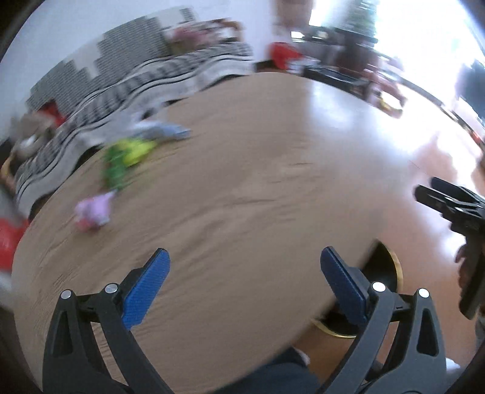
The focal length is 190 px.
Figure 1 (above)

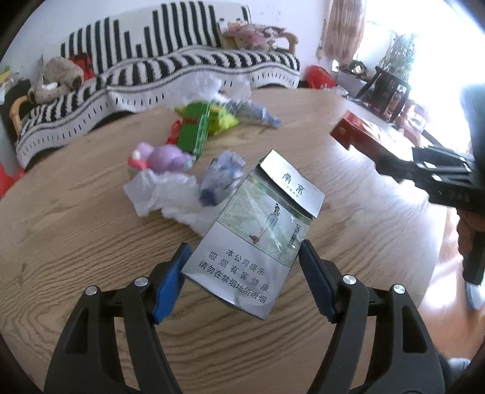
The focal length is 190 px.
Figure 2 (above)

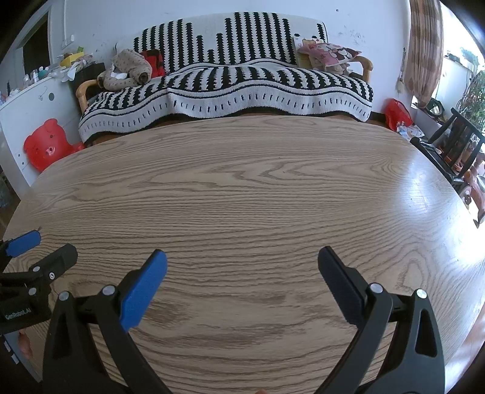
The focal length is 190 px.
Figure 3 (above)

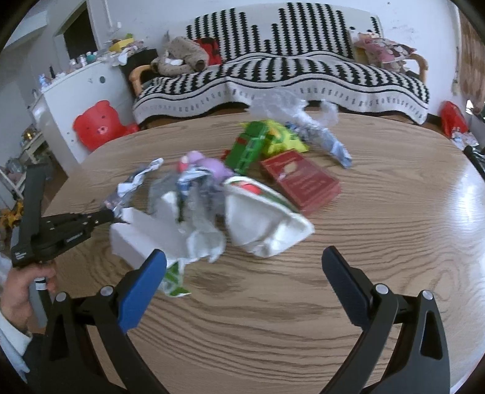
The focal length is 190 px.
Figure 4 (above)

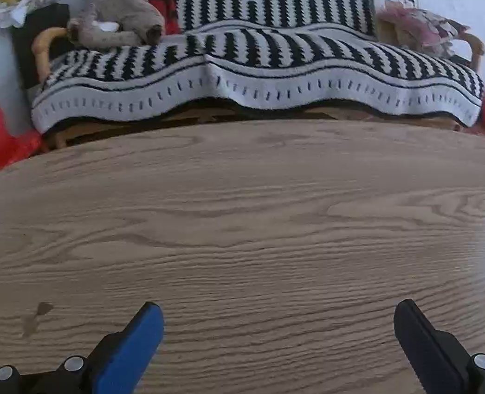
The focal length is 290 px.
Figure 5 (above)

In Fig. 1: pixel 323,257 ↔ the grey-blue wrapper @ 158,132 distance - 342 mm
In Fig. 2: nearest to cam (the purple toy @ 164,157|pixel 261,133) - the purple toy @ 164,157
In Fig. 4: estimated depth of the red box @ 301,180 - 207 mm
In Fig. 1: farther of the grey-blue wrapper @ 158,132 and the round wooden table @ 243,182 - the grey-blue wrapper
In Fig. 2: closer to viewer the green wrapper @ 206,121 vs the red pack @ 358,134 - the red pack
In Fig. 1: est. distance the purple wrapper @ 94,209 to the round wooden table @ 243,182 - 226 mm
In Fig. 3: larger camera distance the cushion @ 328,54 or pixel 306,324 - the cushion @ 328,54
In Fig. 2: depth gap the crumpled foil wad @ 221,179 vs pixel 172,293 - 87 mm
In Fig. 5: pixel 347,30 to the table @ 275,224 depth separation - 849 mm
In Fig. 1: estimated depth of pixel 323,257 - 101 mm
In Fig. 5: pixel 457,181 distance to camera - 298 mm
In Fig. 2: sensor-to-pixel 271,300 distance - 92 mm
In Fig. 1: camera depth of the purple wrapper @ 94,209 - 210 mm
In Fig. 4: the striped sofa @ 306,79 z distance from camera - 663 mm
